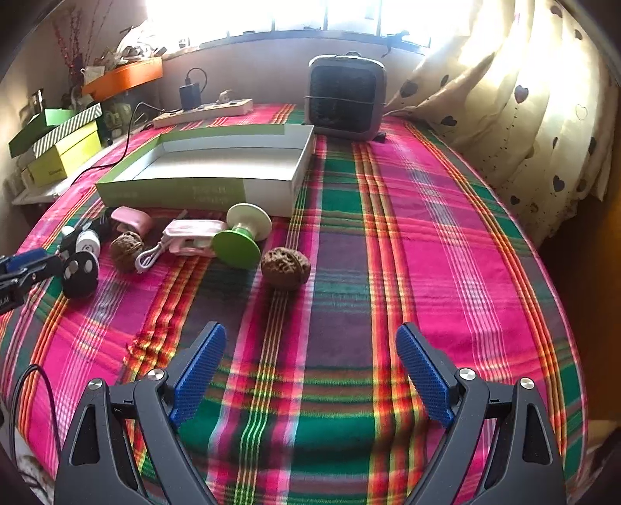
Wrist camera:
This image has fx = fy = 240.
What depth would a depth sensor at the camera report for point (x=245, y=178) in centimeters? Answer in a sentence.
Point (x=245, y=178) sits 17.0 cm from the camera.

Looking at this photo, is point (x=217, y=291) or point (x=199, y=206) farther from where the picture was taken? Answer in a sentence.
Comparing point (x=199, y=206) and point (x=217, y=291), the more distant object is point (x=199, y=206).

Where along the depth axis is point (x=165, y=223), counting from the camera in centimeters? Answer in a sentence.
The photo places point (x=165, y=223) at a depth of 19.1 cm.

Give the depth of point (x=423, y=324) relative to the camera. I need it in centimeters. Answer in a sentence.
The camera sees point (x=423, y=324) at a depth of 13.4 cm.

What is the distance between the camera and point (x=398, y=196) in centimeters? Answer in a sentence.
The camera sees point (x=398, y=196) at a depth of 22.6 cm.

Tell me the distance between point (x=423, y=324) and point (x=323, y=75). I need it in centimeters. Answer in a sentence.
The real-world distance between point (x=423, y=324) and point (x=323, y=75) is approximately 33.2 cm.

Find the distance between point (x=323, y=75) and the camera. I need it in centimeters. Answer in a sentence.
The range from the camera to point (x=323, y=75) is 26.4 cm.

